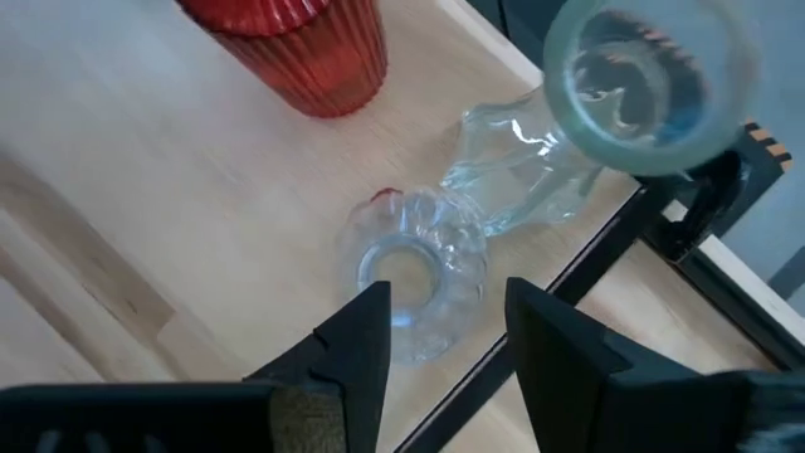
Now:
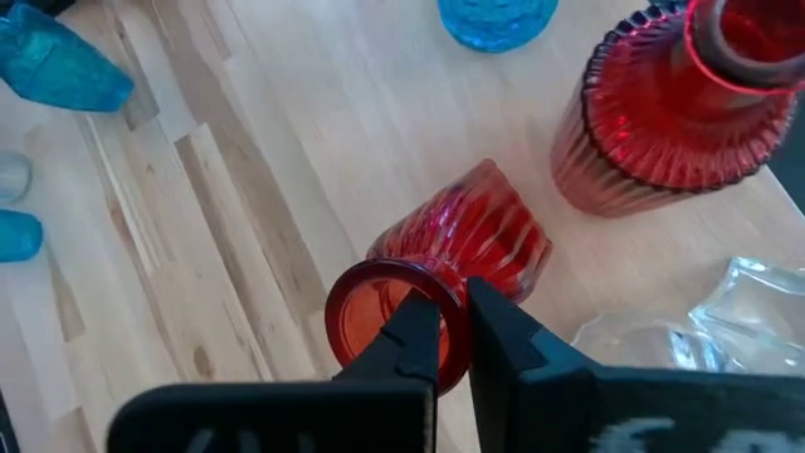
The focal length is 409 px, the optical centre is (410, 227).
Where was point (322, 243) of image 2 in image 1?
[145, 254]
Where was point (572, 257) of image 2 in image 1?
[324, 165]
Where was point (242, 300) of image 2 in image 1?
[76, 345]
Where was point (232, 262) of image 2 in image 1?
[49, 309]
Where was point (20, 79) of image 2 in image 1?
out of view
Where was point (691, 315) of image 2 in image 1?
[443, 182]
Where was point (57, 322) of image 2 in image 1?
out of view
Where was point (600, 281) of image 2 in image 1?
[356, 179]
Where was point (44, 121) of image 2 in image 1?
out of view
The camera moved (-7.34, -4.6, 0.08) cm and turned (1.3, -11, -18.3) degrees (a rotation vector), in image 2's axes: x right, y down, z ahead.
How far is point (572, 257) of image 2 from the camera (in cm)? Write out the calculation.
Same point in image 1: (324, 165)
Lens distortion: small
With the camera's turn undone = (324, 165) rotated by (-1.3, 11, 18.3) degrees = (424, 164)
Shift in x = 424 - 572 = -148 px
Pixels from centre = 424 - 410 = 14 px
Depth = (focal length * move right - pixels from centre * move ahead) / shift = (409 * (-7.34) - 14 * 0.08) / (-148) = (-3002.06 - 1.12) / (-148) = -3003.18 / (-148) = 20.3 cm
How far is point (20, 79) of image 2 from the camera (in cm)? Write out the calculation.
Same point in image 1: out of view, so can't triangulate
Depth by eye: about 35.8 cm
